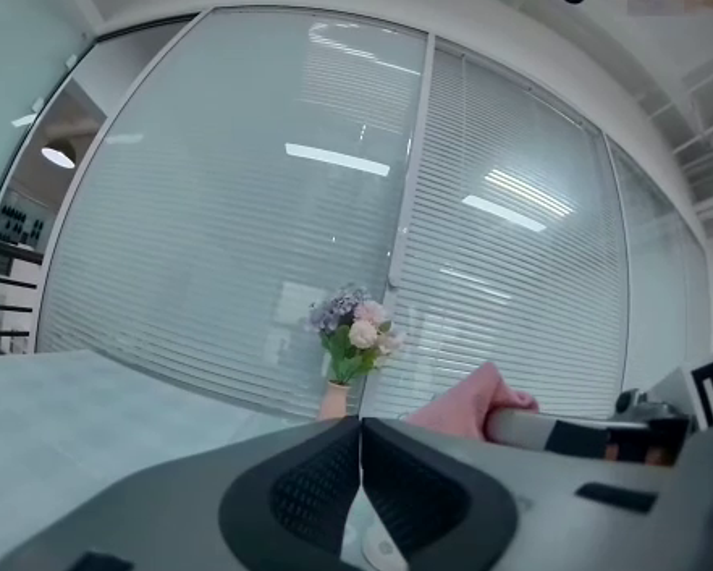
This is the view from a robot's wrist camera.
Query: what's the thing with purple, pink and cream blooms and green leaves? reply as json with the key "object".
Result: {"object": "bouquet of flowers"}
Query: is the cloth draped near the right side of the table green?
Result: no, the cloth is pink.
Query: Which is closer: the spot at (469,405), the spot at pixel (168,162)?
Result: The spot at (469,405).
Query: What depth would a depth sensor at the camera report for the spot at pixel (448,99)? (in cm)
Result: 78.5 cm.
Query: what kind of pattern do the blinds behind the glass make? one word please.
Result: stripes
